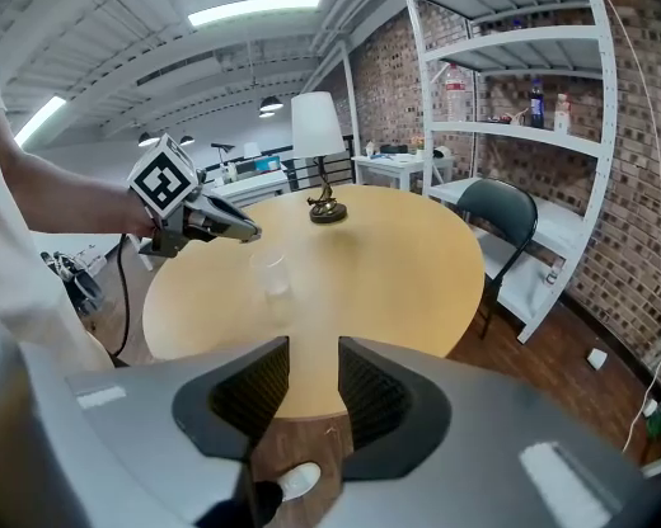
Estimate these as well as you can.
When the cup at [273, 276] and the spot at [417, 229] are compared by distance to the camera, the closer is the cup at [273, 276].
The camera is separated from the spot at [181, 274] by 47.4 centimeters.
From the spot at [389, 222] to the cup at [273, 276] it is 38.1 centimeters.
The spot at [423, 145] appears at a camera distance of 125.5 centimeters.
Of the spot at [240, 187] and the spot at [389, 222], nearest the camera position is the spot at [389, 222].
Measured from the camera, the spot at [286, 279] is 36.3 centimeters away.
